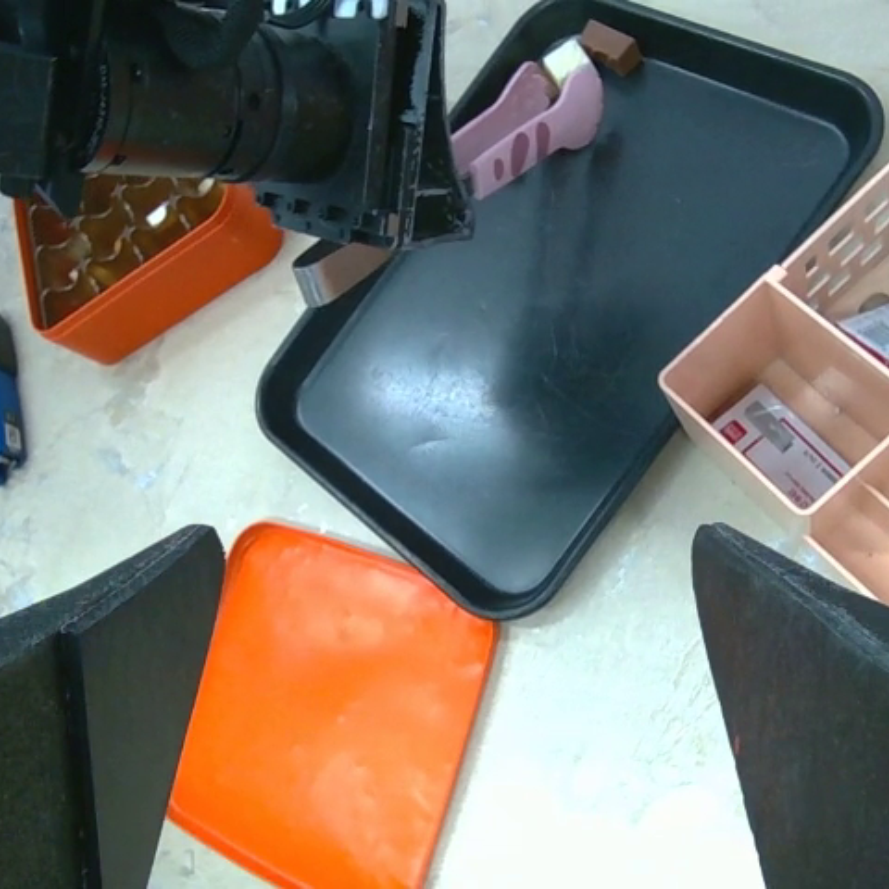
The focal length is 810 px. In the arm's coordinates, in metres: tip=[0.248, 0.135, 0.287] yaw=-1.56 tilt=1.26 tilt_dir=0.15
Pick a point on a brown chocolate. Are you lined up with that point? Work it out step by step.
Brown chocolate: pixel (608, 45)
Spot straight below the gripper: (693, 660)
Offset right in the picture ~ -0.009 m
Offset up in the picture ~ 0.356 m
Picture right, in the arm's axes = (cos(yaw), sin(yaw)) = (cos(-1.56), sin(-1.56)) = (0.011, -1.000)
Picture up, in the arm's axes = (-sin(yaw), cos(yaw)) = (1.000, 0.011)
Move = offset right * picture right + offset up * picture up = -0.009 * (0.011, -1.000) + 0.356 * (1.000, 0.011) = (0.356, 0.013) m
New position = tip + move = (0.248, 0.135) + (0.356, 0.013) = (0.604, 0.148) m
Distance to move = sqrt(0.356**2 + 0.013**2) = 0.356 m
Lined up (within 0.02 m)? 0.356 >= 0.02, so no
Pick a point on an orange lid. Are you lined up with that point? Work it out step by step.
Orange lid: pixel (347, 652)
Spot straight below the gripper: (693, 660)
Offset right in the picture ~ -0.193 m
Offset up in the picture ~ 0.012 m
Picture right, in the arm's axes = (cos(yaw), sin(yaw)) = (cos(-1.56), sin(-1.56)) = (0.011, -1.000)
Picture up, in the arm's axes = (-sin(yaw), cos(yaw)) = (1.000, 0.011)
Move = offset right * picture right + offset up * picture up = -0.193 * (0.011, -1.000) + 0.012 * (1.000, 0.011) = (0.010, 0.193) m
New position = tip + move = (0.248, 0.135) + (0.010, 0.193) = (0.258, 0.328) m
Distance to move = sqrt(0.010**2 + 0.193**2) = 0.193 m
Lined up (within 0.02 m)? 0.193 >= 0.02, so no
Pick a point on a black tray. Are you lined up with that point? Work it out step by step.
Black tray: pixel (462, 399)
Spot straight below the gripper: (693, 660)
Offset right in the picture ~ -0.118 m
Offset up in the picture ~ 0.156 m
Picture right, in the arm's axes = (cos(yaw), sin(yaw)) = (cos(-1.56), sin(-1.56)) = (0.011, -1.000)
Picture up, in the arm's axes = (-sin(yaw), cos(yaw)) = (1.000, 0.011)
Move = offset right * picture right + offset up * picture up = -0.118 * (0.011, -1.000) + 0.156 * (1.000, 0.011) = (0.155, 0.120) m
New position = tip + move = (0.248, 0.135) + (0.155, 0.120) = (0.403, 0.255) m
Distance to move = sqrt(0.155**2 + 0.120**2) = 0.196 m
Lined up (within 0.02 m)? 0.196 >= 0.02, so no
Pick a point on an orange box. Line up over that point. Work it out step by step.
Orange box: pixel (232, 241)
Spot straight below the gripper: (693, 660)
Offset right in the picture ~ -0.268 m
Offset up in the picture ~ 0.281 m
Picture right, in the arm's axes = (cos(yaw), sin(yaw)) = (cos(-1.56), sin(-1.56)) = (0.011, -1.000)
Picture up, in the arm's axes = (-sin(yaw), cos(yaw)) = (1.000, 0.011)
Move = offset right * picture right + offset up * picture up = -0.268 * (0.011, -1.000) + 0.281 * (1.000, 0.011) = (0.278, 0.271) m
New position = tip + move = (0.248, 0.135) + (0.278, 0.271) = (0.526, 0.406) m
Distance to move = sqrt(0.278**2 + 0.271**2) = 0.388 m
Already lined up (within 0.02 m)? 0.388 >= 0.02, so no
